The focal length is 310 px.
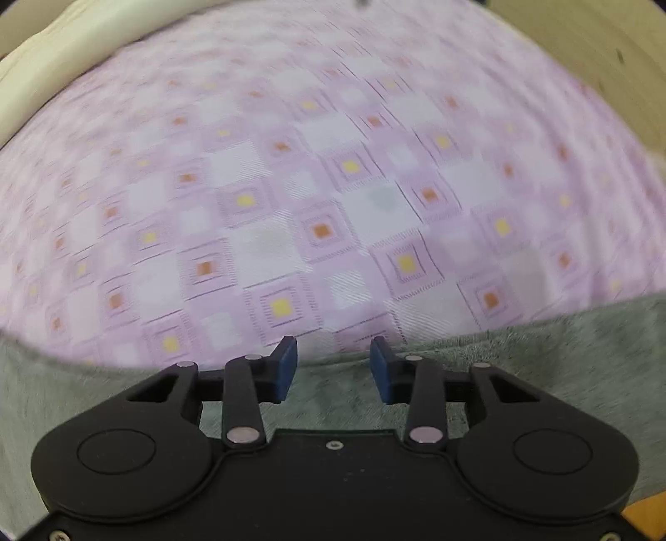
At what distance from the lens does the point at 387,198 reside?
0.709 ft

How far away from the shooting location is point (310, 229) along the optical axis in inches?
8.09

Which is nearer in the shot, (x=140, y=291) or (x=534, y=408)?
(x=534, y=408)

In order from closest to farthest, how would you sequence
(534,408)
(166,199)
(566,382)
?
(534,408) → (566,382) → (166,199)

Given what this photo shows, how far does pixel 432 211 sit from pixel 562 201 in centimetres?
13.8

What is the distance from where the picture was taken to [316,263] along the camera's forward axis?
0.638 ft

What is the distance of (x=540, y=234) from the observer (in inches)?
7.98

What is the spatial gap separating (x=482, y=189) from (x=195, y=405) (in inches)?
9.38

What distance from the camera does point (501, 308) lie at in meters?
0.178

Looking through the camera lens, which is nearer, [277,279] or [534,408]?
[534,408]

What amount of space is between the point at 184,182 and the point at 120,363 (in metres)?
0.149

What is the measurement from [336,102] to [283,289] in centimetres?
19.1

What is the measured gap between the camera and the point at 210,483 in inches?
1.75

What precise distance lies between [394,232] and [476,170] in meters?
0.100

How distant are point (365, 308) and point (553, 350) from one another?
13.0cm

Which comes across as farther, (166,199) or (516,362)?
(166,199)

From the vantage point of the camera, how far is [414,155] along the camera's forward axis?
0.233m

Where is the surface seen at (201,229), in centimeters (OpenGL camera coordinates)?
(-9.5, 2.9, -20.3)

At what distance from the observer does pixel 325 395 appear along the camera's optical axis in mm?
157

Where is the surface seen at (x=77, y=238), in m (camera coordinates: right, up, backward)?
(-0.239, 0.030, -0.209)

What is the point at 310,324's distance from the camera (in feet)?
0.575

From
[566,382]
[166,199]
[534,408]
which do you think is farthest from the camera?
[166,199]

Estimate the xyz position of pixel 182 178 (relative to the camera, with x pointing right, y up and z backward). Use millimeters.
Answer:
(-127, 77, -226)
